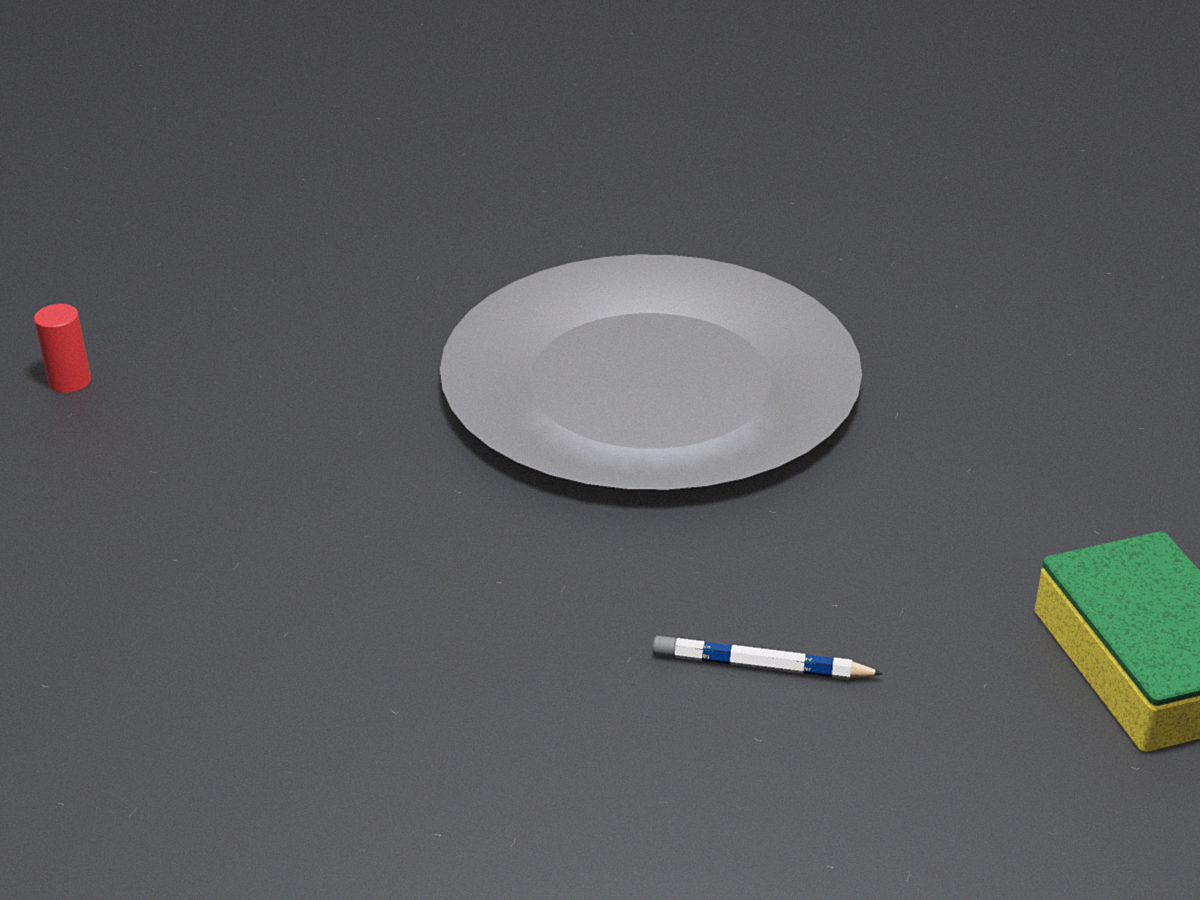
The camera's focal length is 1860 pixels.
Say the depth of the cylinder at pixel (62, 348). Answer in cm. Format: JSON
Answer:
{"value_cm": 115.5}
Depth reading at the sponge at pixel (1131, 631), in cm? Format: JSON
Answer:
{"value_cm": 93.1}
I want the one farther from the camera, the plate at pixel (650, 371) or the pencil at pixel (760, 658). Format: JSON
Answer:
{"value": "plate"}
